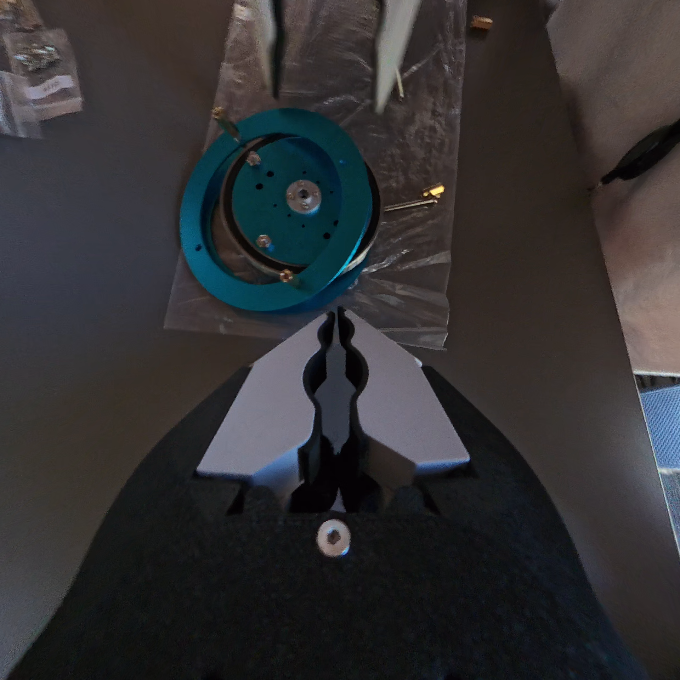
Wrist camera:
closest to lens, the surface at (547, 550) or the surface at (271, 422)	The surface at (547, 550)
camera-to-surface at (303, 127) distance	16 cm
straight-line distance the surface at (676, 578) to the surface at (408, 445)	25 cm
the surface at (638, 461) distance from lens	18 cm
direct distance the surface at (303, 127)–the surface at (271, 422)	16 cm
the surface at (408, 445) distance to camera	7 cm
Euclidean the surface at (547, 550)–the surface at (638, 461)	21 cm
